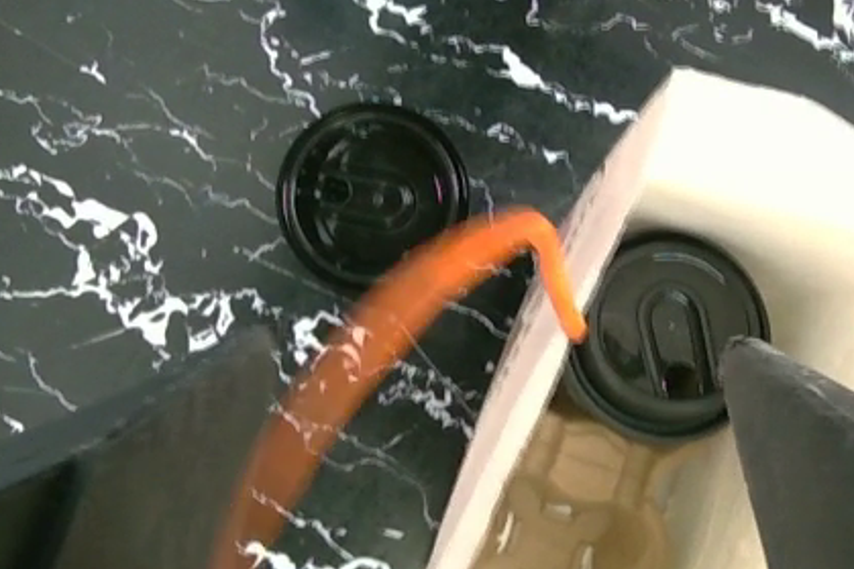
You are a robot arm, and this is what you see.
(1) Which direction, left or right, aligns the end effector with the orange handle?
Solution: Left.
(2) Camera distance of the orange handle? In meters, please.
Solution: ~0.432 metres.
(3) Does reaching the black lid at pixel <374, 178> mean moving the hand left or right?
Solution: Left.
